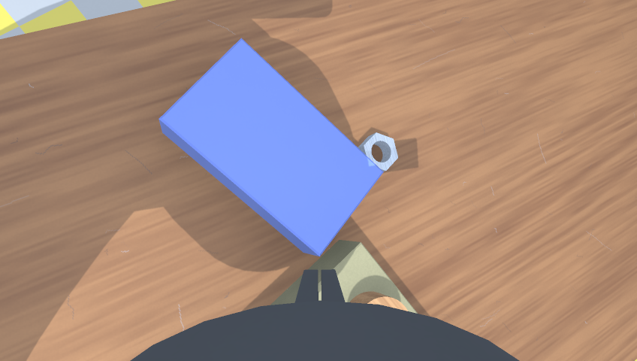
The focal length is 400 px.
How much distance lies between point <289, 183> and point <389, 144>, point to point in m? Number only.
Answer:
0.059
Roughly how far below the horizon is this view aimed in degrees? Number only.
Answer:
71
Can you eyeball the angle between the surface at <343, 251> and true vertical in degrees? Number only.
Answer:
0
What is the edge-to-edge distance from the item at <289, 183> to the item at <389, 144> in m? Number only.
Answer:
0.004
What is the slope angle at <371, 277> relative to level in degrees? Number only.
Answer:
0
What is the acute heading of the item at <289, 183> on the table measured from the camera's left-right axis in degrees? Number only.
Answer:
40
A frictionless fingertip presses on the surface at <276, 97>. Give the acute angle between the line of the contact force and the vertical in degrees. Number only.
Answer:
0
